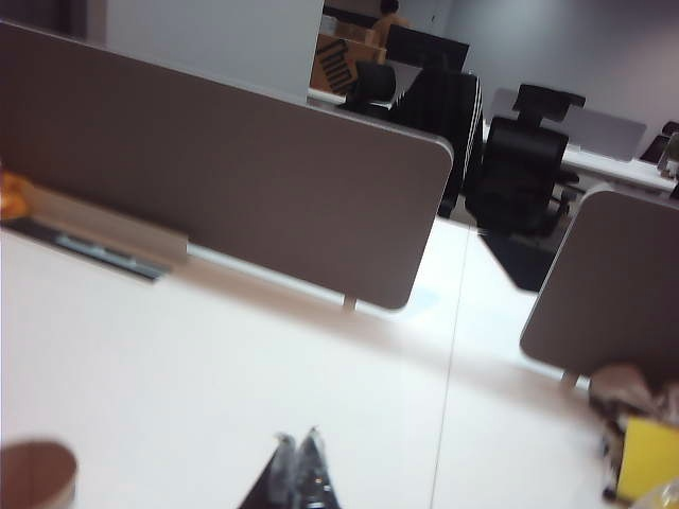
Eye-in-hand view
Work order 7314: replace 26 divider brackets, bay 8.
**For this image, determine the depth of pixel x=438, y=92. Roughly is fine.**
2635 mm

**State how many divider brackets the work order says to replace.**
The work order says to replace 26 divider brackets.

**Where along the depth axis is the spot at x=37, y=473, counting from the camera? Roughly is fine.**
382 mm

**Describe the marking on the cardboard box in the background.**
The cardboard box has large dark lettering printed on its side.

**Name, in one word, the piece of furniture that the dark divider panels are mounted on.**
Desk

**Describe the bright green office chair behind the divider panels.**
The office chair behind the panels is black, not bright green.

